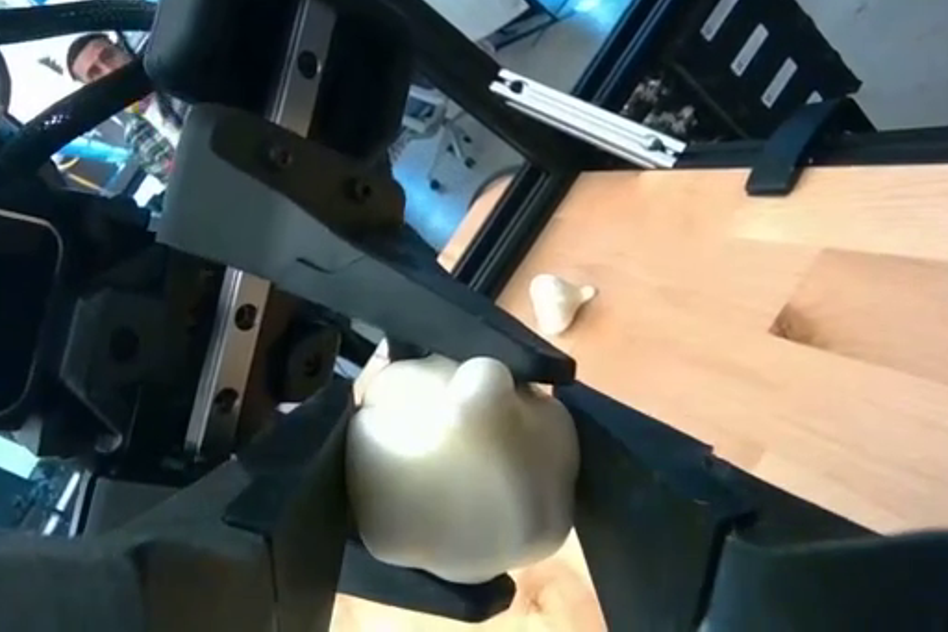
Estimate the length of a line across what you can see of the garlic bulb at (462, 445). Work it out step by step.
Real size ≈ 3.0 cm
Edges: (458, 580), (466, 362)
Apparent size = sqrt((466 - 458)^2 + (580 - 362)^2) = 218 px
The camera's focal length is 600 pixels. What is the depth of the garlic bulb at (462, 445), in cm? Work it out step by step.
Distance from the camera = focal length * real size / apparent size = 600 * 3.0 / 218 = 8.3 cm
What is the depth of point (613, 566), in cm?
8.6
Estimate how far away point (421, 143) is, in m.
3.781
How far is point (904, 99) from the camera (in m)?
1.159
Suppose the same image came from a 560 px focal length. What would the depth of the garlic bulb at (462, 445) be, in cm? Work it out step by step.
Distance from the camera = focal length * real size / apparent size = 560 * 3.0 / 218 = 7.7 cm
